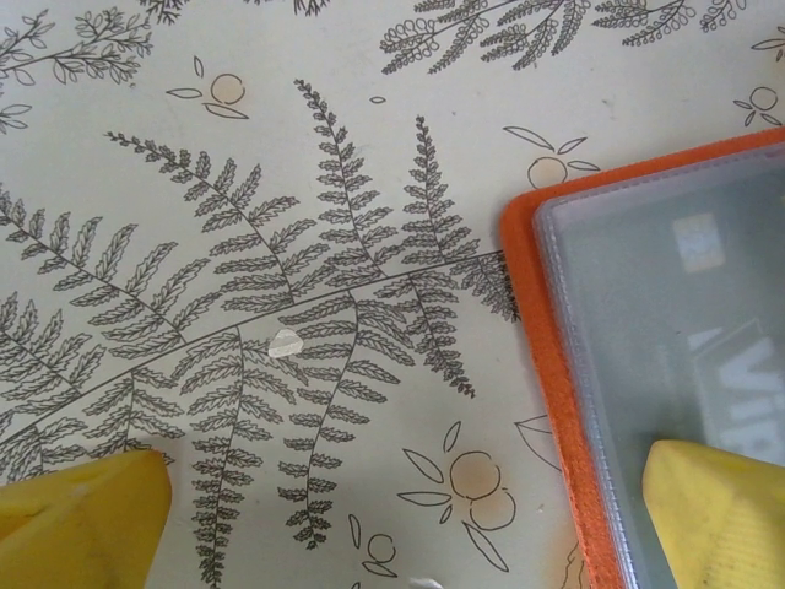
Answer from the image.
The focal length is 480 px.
The card holder located at x=550, y=356 is to the right of the end effector, true?
a: Yes b: No
a
Tell me whether the hand should shift up or down, as the wrist camera sees it, to point at the card holder located at x=550, y=356.
a: up b: down
a
